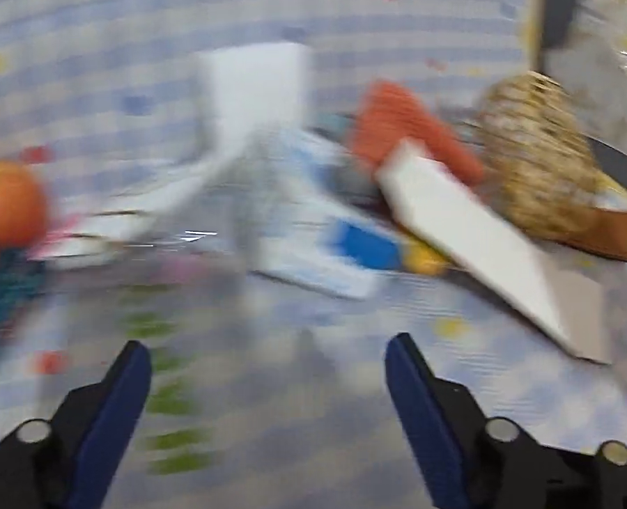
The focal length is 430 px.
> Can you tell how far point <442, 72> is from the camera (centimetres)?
Around 36.8 cm.
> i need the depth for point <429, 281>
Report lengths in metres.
Depth: 0.226 m.
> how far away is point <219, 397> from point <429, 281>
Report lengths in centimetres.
It's about 12.4 cm.
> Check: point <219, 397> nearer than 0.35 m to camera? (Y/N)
Y
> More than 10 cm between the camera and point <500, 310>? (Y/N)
Y
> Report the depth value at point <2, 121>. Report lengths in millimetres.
Around 221 mm.
